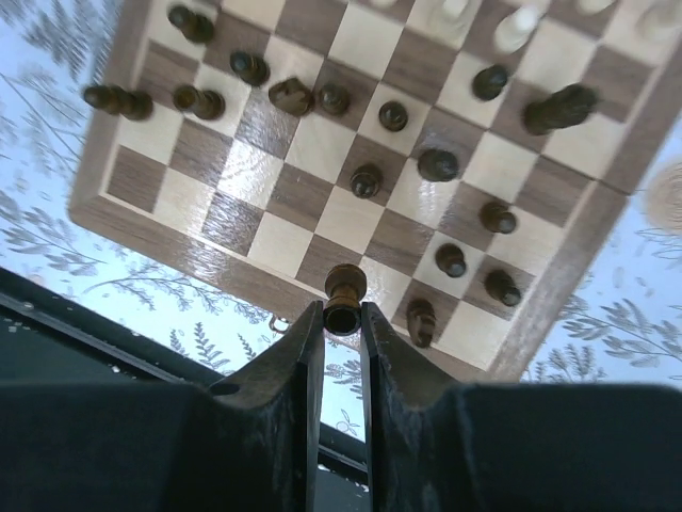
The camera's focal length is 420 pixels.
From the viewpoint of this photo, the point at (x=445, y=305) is 9.5in away.
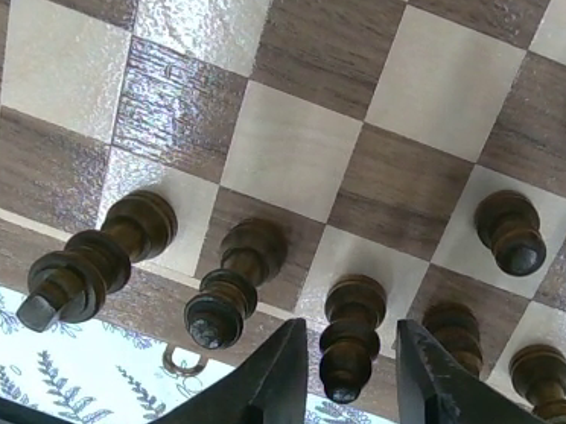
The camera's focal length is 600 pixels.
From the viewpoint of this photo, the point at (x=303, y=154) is 6.2in away.
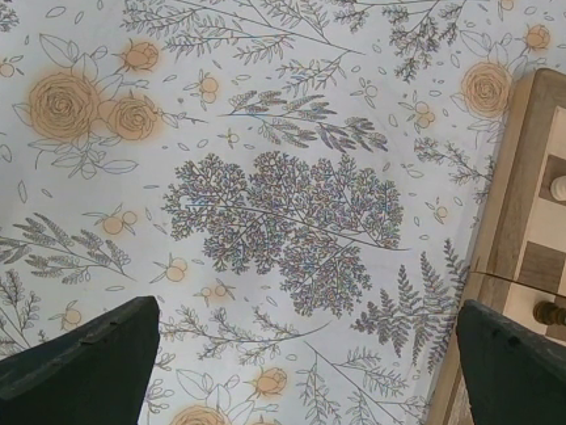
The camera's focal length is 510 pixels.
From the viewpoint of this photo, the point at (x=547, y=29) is 14.3in away.
